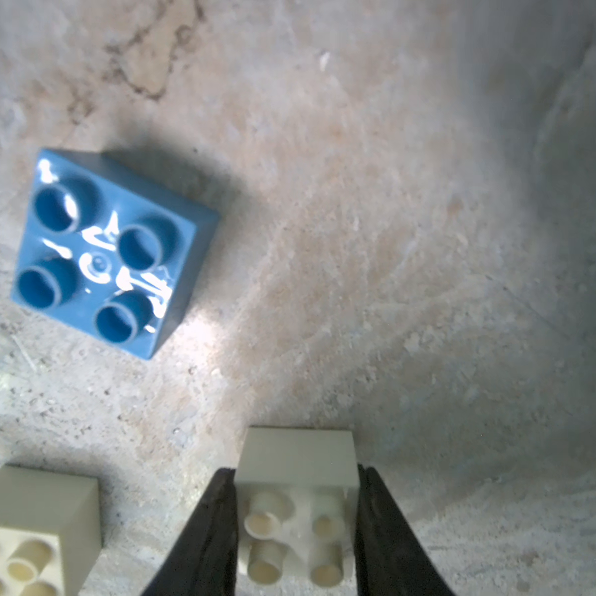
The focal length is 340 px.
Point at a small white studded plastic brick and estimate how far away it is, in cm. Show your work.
Location: (297, 473)
Opposite edges: (238, 505), (356, 510)
Apparent size = sqrt((356 - 238)^2 + (510 - 505)^2) = 118 px
Real size ≈ 2.9 cm
Distance from the camera = focal length * real size / apparent size = 340 * 2.9 / 118 = 8.4 cm
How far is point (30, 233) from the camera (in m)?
0.07
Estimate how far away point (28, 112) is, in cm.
7.4
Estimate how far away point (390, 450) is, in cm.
10.4
